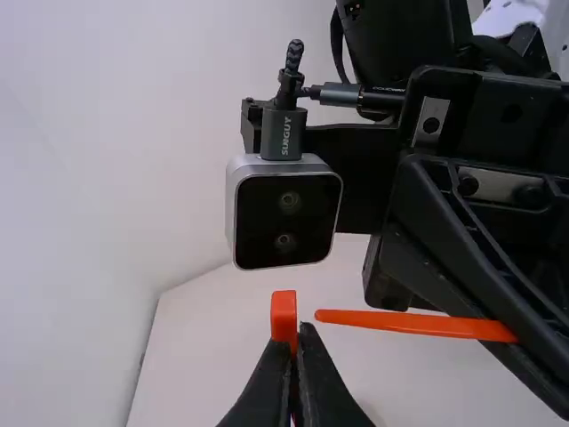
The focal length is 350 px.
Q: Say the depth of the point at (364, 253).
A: 29.8 inches
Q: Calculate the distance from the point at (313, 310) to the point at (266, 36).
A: 23.6 inches
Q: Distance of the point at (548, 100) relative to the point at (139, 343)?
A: 33.2 inches
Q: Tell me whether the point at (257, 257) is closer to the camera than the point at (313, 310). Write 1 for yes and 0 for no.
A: 1
